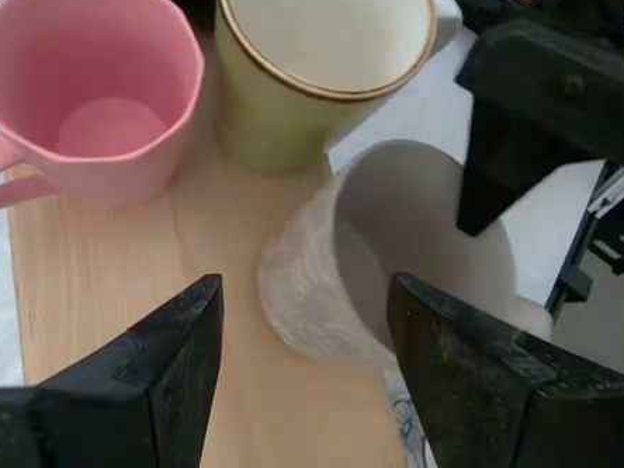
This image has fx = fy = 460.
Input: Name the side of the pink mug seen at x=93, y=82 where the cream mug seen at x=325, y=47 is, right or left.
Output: right
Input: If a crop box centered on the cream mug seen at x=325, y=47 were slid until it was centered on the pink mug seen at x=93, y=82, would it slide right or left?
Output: left
